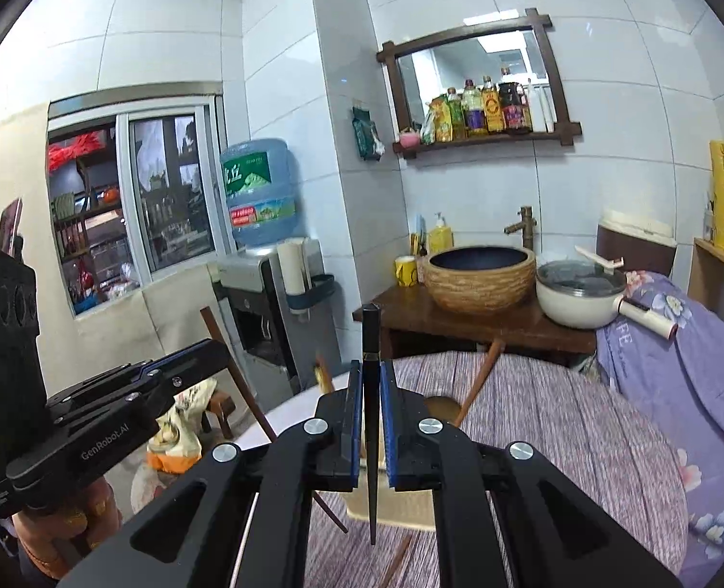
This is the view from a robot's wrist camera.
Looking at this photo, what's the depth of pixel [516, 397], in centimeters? About 48.6cm from the camera.
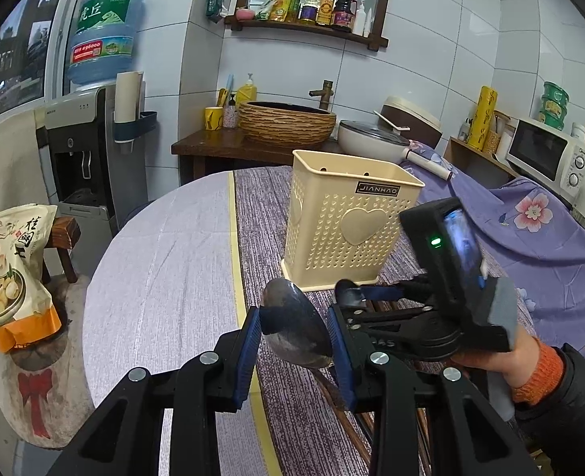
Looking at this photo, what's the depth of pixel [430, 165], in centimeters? About 73.6cm from the camera.
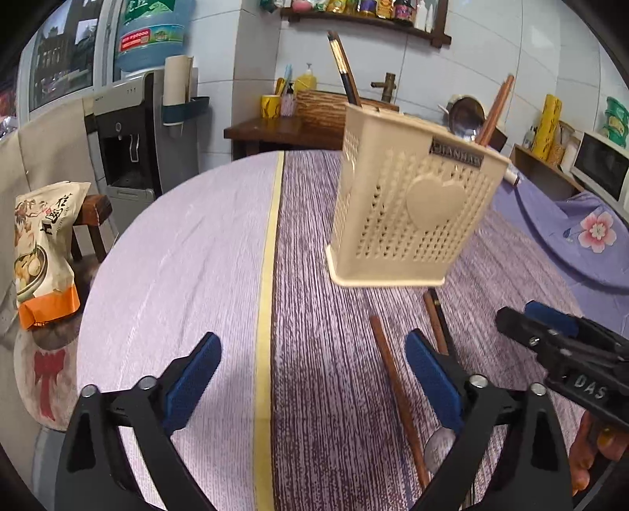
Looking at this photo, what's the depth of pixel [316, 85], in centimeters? About 90.9cm from the camera.
